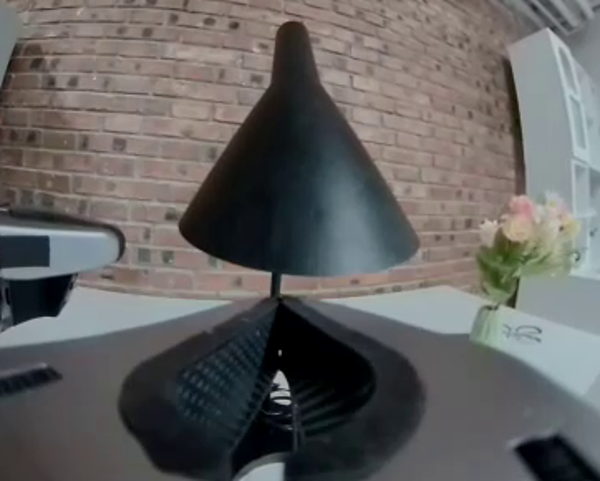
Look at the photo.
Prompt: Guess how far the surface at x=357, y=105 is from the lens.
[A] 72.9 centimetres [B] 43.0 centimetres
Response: [A] 72.9 centimetres

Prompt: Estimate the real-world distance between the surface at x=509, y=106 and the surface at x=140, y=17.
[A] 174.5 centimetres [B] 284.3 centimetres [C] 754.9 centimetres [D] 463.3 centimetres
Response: [A] 174.5 centimetres

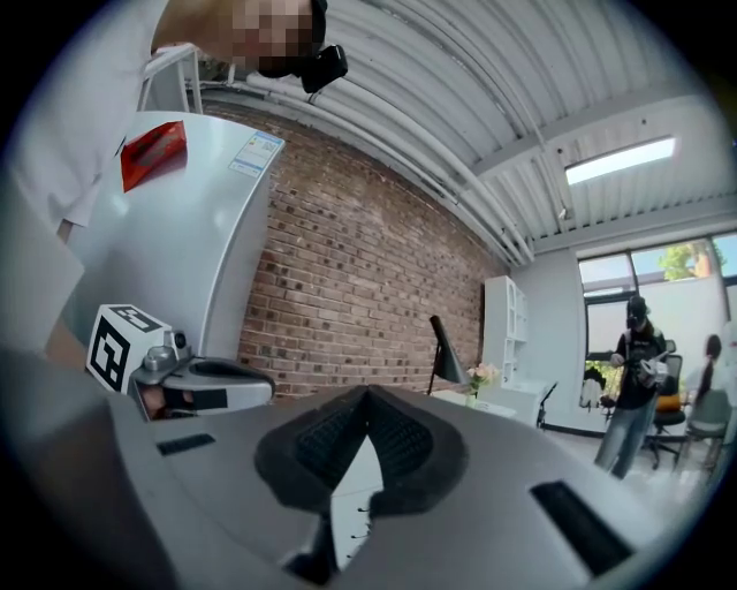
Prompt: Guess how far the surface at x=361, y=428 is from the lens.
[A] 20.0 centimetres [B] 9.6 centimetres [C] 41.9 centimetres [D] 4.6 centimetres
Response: [B] 9.6 centimetres

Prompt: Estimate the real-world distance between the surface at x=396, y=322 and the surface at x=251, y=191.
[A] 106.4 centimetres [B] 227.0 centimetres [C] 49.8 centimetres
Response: [A] 106.4 centimetres

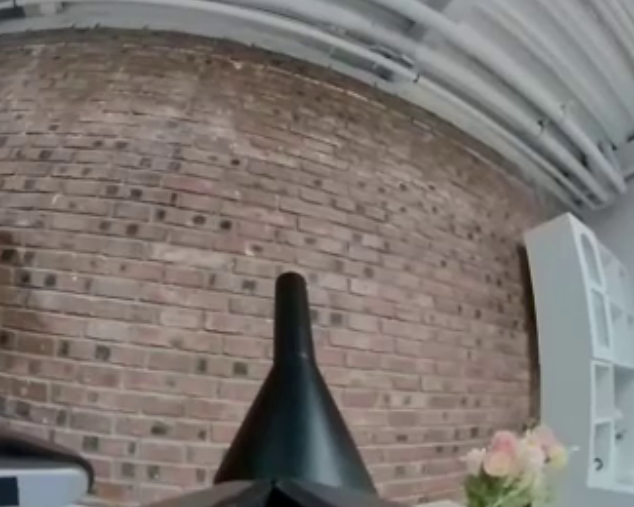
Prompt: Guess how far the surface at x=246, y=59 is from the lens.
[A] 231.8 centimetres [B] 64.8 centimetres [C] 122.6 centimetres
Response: [C] 122.6 centimetres

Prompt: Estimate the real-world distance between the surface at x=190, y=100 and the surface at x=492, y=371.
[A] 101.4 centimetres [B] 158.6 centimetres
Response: [B] 158.6 centimetres

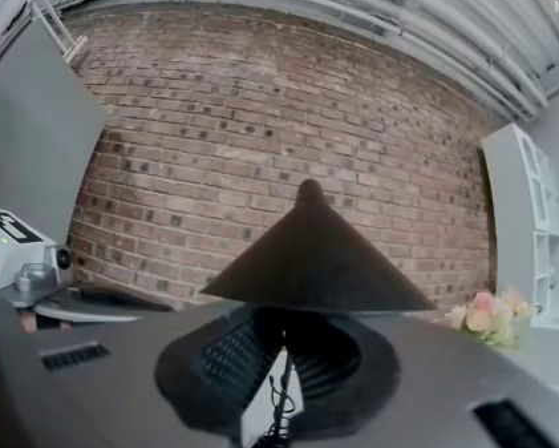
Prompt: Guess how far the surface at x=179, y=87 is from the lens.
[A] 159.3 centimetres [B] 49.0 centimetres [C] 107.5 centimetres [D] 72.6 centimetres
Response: [D] 72.6 centimetres

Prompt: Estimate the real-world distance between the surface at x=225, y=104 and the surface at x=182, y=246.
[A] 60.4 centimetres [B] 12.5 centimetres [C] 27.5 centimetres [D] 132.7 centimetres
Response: [A] 60.4 centimetres

